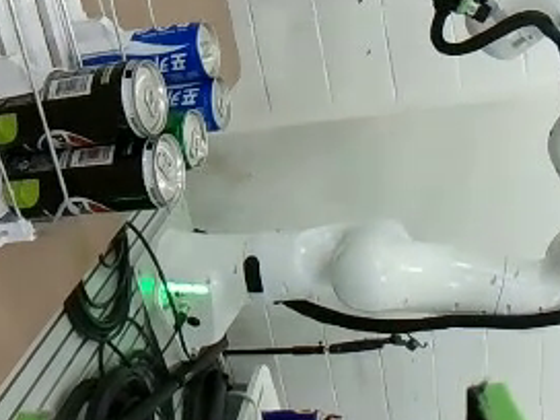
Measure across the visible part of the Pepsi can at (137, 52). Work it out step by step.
Actual size ~ 13.1 cm
Edges: (78, 51), (218, 54)
Apparent size = sqrt((218 - 78)**2 + (54 - 51)**2) = 140 px
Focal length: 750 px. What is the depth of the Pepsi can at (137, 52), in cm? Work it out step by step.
Depth = focal length * actual size / apparent size = 750 * 13.1 / 140 = 70.2 cm
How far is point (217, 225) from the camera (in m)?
2.423
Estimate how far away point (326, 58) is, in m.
2.154
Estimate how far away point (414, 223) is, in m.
2.250
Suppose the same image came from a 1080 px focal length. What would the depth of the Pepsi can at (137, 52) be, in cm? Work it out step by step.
Depth = focal length * actual size / apparent size = 1080 * 13.1 / 140 = 101.1 cm
